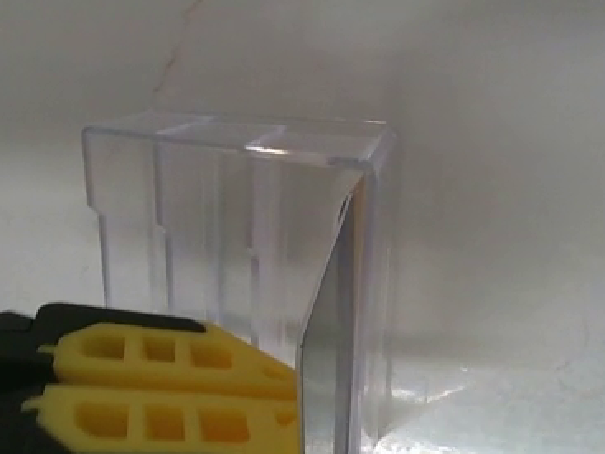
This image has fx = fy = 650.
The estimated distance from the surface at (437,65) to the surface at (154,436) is 12.1 cm.
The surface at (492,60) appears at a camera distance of 17.3 cm.
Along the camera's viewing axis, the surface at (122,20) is 23.2 cm out.
